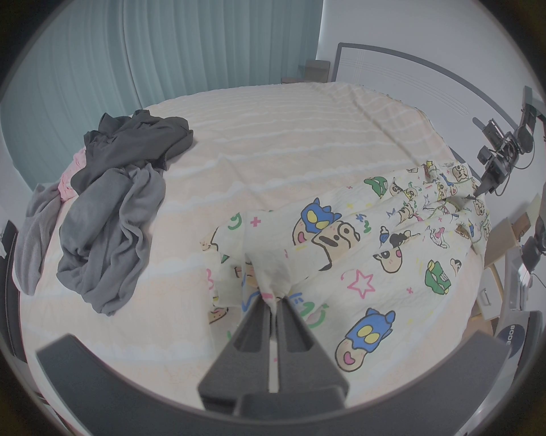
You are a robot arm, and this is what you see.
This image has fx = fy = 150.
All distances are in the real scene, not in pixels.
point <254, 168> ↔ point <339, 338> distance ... 21.9 cm
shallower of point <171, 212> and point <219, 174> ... Point <171, 212>
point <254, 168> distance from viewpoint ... 21.1 cm
